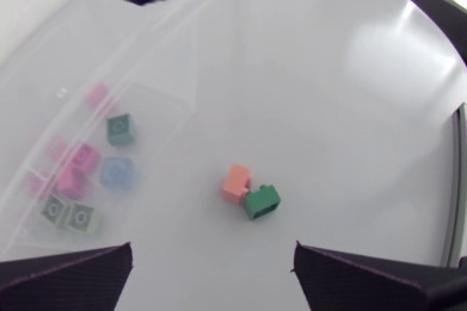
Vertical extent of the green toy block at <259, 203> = 3.0 cm
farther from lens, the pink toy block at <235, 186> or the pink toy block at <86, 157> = the pink toy block at <235, 186>
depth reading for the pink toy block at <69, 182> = 18.8 cm
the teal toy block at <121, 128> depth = 23.5 cm
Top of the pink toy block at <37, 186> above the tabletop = 17.2 cm
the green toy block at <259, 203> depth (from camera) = 26.3 cm
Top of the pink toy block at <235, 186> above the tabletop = 3.0 cm
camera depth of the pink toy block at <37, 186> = 12.9 cm
